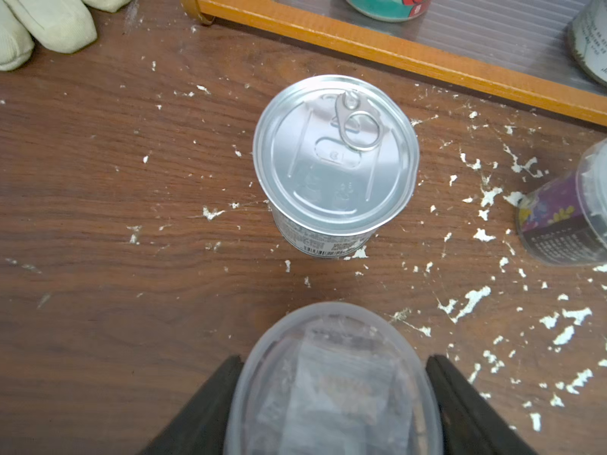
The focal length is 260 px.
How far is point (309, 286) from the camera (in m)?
0.160
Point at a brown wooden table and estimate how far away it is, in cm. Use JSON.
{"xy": [81, 196], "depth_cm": 15.7}
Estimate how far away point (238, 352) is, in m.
0.146
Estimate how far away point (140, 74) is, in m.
0.182
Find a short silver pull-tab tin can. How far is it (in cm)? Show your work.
Pixel: (334, 157)
Edge pixels: (275, 97), (386, 223)
Span in pixels = sqrt((386 - 275)^2 + (223 - 97)^2) = 168 px
Physical span ≈ 7.3 cm
Depth = focal length * physical span / span in pixels = 260 * 7.3 / 168 = 11.3 cm
